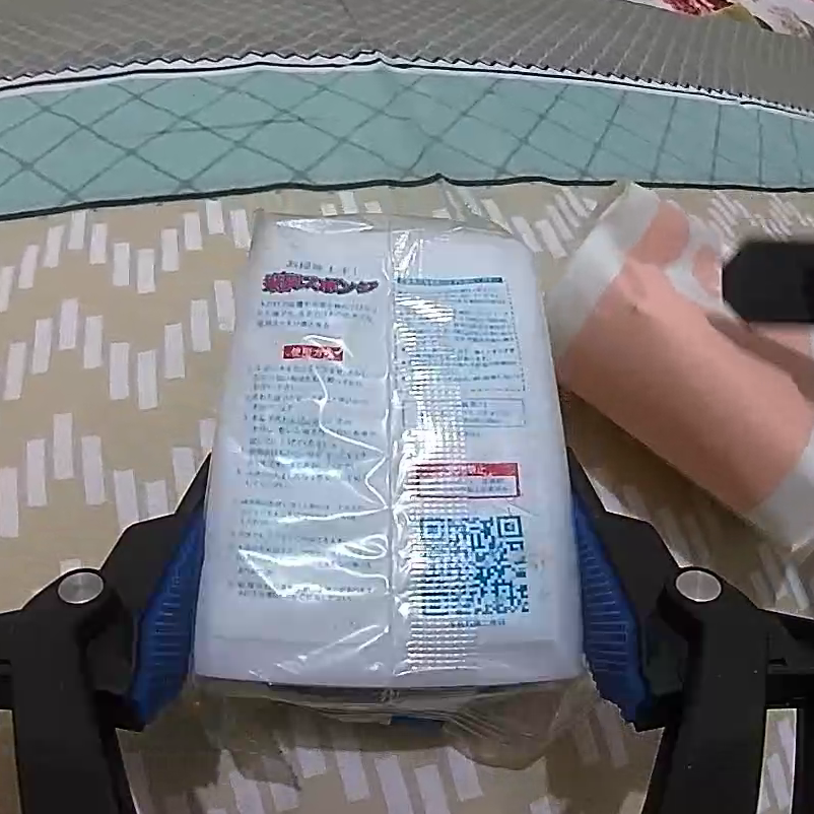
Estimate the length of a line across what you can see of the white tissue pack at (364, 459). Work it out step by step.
Actual span ≈ 5.9 cm
Edge pixels: (213, 452), (567, 470)
Apparent span = sqrt((567 - 213)^2 + (470 - 452)^2) = 354 px
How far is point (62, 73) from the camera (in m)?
0.217
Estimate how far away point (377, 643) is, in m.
0.081
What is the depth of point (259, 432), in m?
0.099
